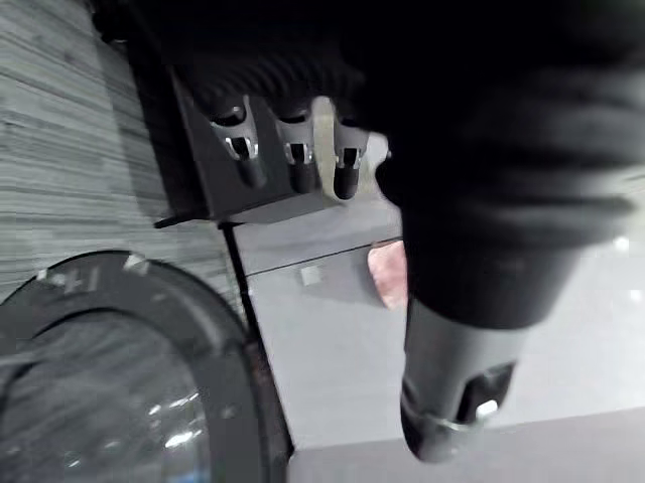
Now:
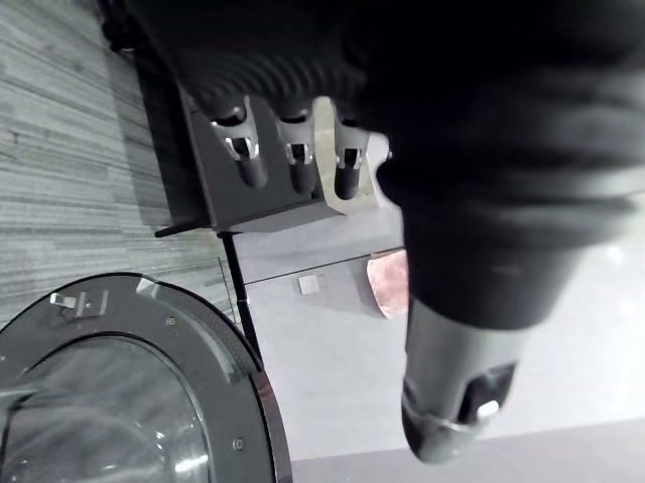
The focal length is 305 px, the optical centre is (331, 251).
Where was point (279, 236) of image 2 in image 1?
[279, 228]
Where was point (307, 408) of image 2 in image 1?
[311, 398]
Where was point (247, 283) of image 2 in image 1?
[249, 274]
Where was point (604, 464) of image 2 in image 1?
[611, 449]
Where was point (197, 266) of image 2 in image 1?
[198, 257]
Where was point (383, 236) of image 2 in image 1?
[384, 226]
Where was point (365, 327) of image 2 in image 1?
[367, 317]
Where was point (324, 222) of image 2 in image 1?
[323, 213]
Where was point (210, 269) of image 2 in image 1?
[211, 260]
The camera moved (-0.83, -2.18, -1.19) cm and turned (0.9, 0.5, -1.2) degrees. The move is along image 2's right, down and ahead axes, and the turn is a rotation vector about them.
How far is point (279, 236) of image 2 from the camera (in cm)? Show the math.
Same point in image 1: (279, 228)
Lens distortion: small
Without the rotation = (279, 228) rotated by (-0.9, -0.5, 1.2) degrees = (277, 232)
Parallax in y = 232 - 236 = -4 px, too small to triangulate
Depth by eye ≈ 129.9 cm
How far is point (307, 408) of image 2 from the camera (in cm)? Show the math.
Same point in image 1: (311, 398)
Lens distortion: small
Without the rotation = (311, 398) rotated by (-0.9, -0.5, 1.2) degrees = (305, 404)
Parallax in y = 404 - 408 = -4 px, too small to triangulate
Depth by eye ≈ 128.7 cm
